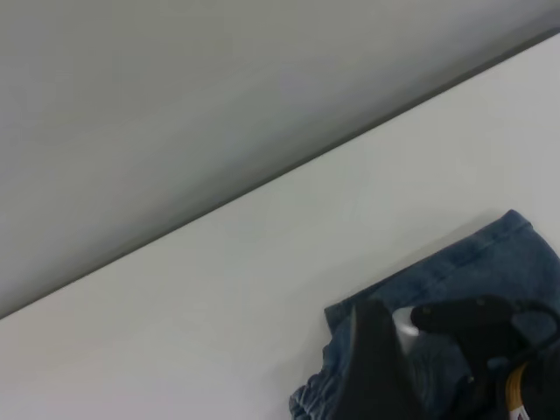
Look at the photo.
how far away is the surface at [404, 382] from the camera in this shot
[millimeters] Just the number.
92
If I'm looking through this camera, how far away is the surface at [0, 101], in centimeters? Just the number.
32.8
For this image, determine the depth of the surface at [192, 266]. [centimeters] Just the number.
47.6
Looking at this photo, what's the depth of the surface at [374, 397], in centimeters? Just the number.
8.7
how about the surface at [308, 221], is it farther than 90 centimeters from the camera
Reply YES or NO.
NO.
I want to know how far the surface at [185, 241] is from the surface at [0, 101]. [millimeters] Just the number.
201
